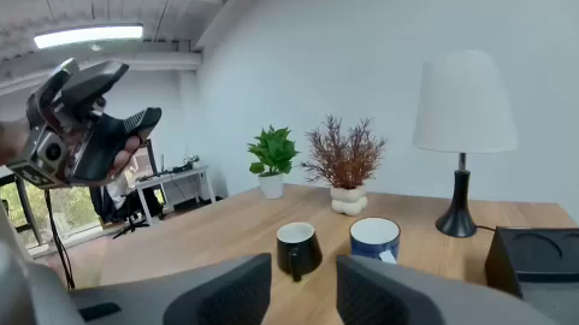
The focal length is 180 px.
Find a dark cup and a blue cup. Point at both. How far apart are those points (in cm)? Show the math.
Dark cup: pixel (296, 250), depth ≈ 28.0 cm
Blue cup: pixel (373, 237), depth ≈ 27.1 cm
Difference across the image ≈ 12.7 cm
Depth difference = 28.0 - 27.1 = 0.9 cm
Distance = √(difference across the image² + depth difference²) = √(12.7² + 0.9²) = 12.7 cm
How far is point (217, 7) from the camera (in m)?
1.950
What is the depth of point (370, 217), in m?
0.471
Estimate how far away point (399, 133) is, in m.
0.854
